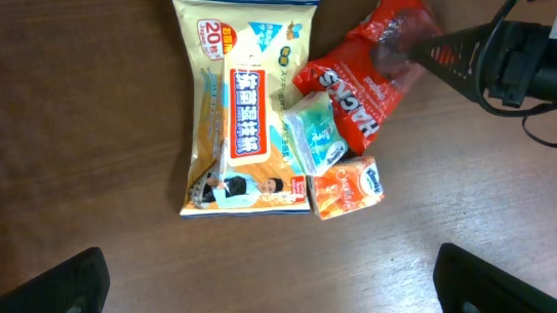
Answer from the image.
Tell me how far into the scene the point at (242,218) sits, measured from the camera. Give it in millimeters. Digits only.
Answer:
369
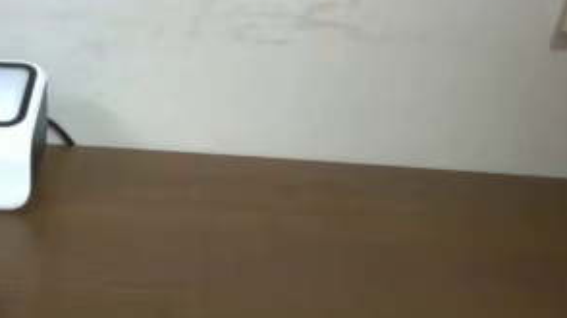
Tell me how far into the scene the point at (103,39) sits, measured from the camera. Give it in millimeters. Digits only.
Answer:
567
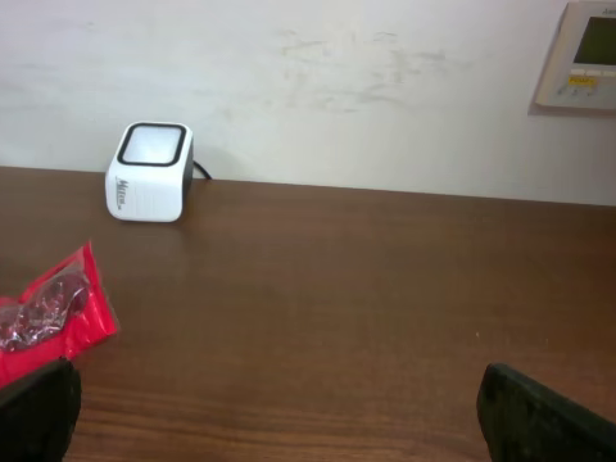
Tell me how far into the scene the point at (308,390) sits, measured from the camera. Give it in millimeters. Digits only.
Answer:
302
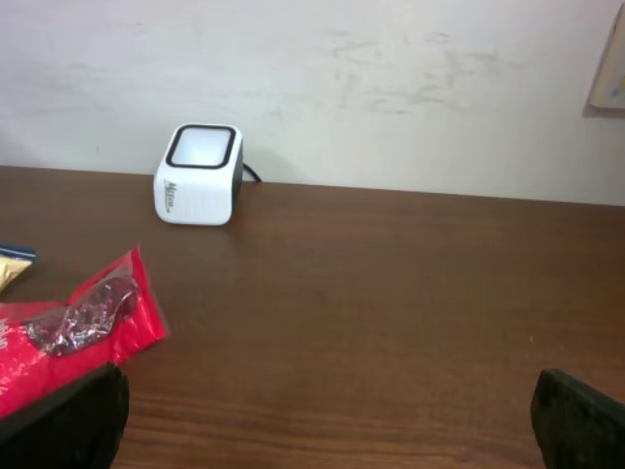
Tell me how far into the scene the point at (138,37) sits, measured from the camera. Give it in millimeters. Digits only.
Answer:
544
